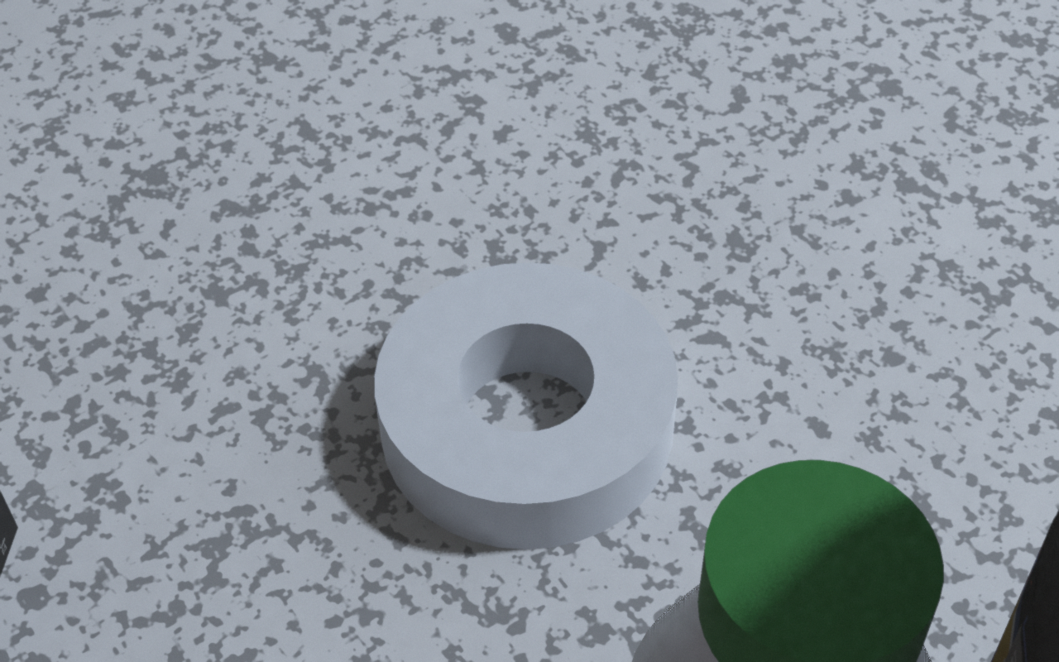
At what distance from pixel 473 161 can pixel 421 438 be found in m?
0.11

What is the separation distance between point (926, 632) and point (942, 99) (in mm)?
290

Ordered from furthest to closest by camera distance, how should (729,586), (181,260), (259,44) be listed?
(259,44)
(181,260)
(729,586)

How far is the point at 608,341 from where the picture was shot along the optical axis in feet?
1.26

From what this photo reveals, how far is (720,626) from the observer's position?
0.20 m

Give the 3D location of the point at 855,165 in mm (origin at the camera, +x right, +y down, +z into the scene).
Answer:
(90, -46, 446)

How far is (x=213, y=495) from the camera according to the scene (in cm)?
38.0

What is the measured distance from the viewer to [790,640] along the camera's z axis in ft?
0.65

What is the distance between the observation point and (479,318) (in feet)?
1.27

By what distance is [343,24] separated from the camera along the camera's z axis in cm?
48.7

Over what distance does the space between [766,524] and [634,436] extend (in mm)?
159

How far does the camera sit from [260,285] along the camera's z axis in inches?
16.59

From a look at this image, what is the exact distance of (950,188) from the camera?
17.34 inches

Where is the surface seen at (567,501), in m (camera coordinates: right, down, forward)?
(0.008, 0.038, 0.357)

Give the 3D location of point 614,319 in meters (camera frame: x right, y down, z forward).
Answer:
(0.020, -0.003, 0.388)

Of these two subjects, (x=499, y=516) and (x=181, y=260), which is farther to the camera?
(x=181, y=260)

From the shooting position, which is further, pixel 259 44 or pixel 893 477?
pixel 259 44

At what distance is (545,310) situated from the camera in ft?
1.28

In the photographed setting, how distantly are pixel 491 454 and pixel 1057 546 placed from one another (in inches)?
7.66

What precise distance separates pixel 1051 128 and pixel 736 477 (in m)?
0.15

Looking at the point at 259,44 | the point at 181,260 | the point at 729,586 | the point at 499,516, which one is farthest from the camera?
the point at 259,44

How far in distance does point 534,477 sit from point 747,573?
0.522 feet
